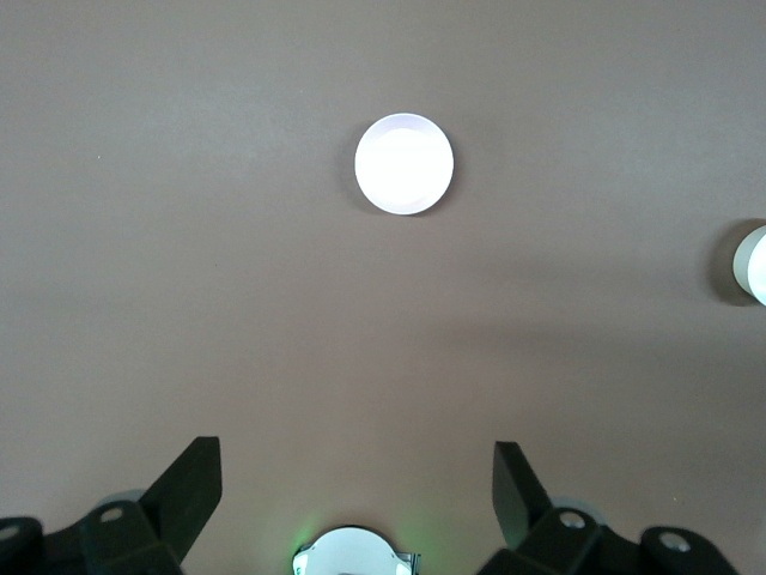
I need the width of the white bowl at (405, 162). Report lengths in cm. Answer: Roughly 12.4 cm
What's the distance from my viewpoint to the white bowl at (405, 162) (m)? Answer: Roughly 0.599 m
